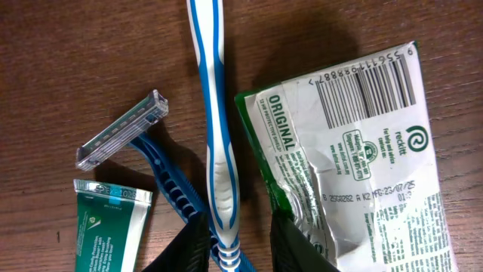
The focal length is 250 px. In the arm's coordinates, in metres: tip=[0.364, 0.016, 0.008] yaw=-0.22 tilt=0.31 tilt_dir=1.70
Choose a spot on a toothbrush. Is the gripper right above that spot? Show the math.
Toothbrush: at (220, 158)
Spot straight below the gripper: (240, 222)
Error right in the image: about -0.008 m
Error up in the image: about 0.026 m
Image right, in the arm's axes = (cos(yaw), sin(yaw)) = (cos(-0.22), sin(-0.22)) = (0.976, -0.218)
Image up, in the arm's axes = (-sin(yaw), cos(yaw)) = (0.218, 0.976)
Move = error right * image right + error up * image up = -0.008 * (0.976, -0.218) + 0.026 * (0.218, 0.976) = (-0.002, 0.027) m
Target = tip + move = (0.364, 0.016) + (-0.002, 0.027) = (0.362, 0.043) m
Distance to move = sqrt((-0.002)^2 + 0.027^2) = 0.027 m
Lined up (within 0.02 m)? 0.027 >= 0.02, so no
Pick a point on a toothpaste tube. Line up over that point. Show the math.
Toothpaste tube: at (113, 205)
Spot straight below the gripper: (240, 222)
Error right in the image: about -0.059 m
Error up in the image: about 0.000 m
Image right, in the arm's axes = (cos(yaw), sin(yaw)) = (cos(-0.22), sin(-0.22)) = (0.976, -0.218)
Image up, in the arm's axes = (-sin(yaw), cos(yaw)) = (0.218, 0.976)
Move = error right * image right + error up * image up = -0.059 * (0.976, -0.218) + 0.000 * (0.218, 0.976) = (-0.058, 0.013) m
Target = tip + move = (0.364, 0.016) + (-0.058, 0.013) = (0.306, 0.029) m
Distance to move = sqrt((-0.058)^2 + 0.013^2) = 0.059 m
Lined up before moving (within 0.02 m)? 0.059 >= 0.02, so no
